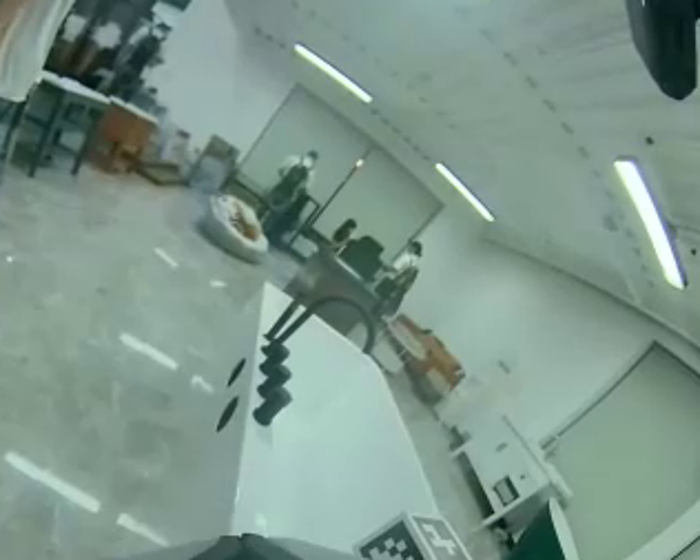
| the point at 466,474 depth beyond the point at 60,330 | 2.46 m |
| the point at 351,291 depth (from camera) | 2.64 m |
| depth reading for the point at 91,211 | 2.13 m |
| depth to the point at 402,483 | 1.07 m |
